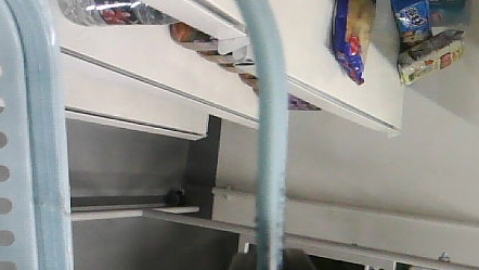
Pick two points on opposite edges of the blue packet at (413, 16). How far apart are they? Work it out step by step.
Actual span ≈ 7.3 cm
Edge pixels: (396, 19), (429, 15)
Span in pixels = √((429 − 396)² + (19 − 15)²) = 33 px
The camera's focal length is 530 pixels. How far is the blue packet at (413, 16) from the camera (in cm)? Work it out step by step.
Depth = focal length × actual span ÷ span in pixels = 530 × 7.3 ÷ 33 = 117.2 cm
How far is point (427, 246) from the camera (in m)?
1.468
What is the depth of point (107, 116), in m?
1.185
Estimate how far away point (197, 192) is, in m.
1.777
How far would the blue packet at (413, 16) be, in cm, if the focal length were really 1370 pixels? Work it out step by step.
Depth = focal length × actual span ÷ span in pixels = 1370 × 7.3 ÷ 33 = 303.1 cm
